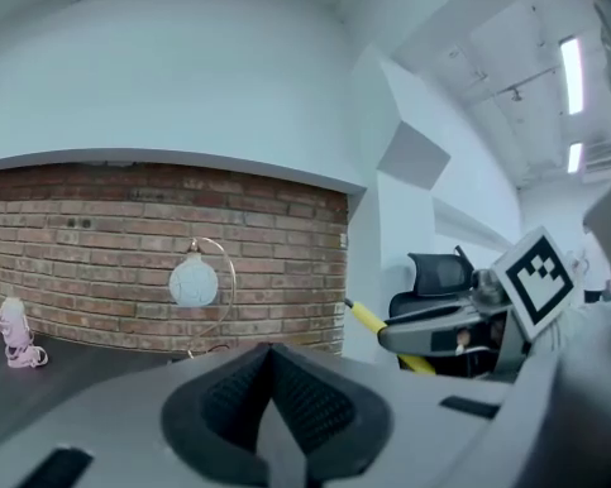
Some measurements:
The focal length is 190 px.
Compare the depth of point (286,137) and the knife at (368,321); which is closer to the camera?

The knife at (368,321)

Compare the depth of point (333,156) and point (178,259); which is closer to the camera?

Point (178,259)

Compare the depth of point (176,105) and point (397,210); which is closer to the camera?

Point (176,105)

